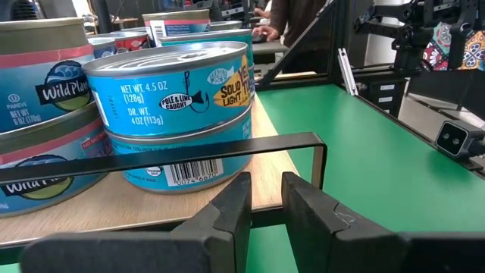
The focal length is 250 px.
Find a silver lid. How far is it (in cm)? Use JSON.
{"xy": [44, 23], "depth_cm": 11.2}
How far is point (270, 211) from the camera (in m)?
0.11
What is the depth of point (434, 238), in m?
0.04
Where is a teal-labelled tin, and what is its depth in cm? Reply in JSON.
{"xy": [179, 178], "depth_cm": 12.4}
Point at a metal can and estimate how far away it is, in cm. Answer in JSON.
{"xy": [170, 90], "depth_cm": 10.7}
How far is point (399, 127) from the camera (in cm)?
46.3
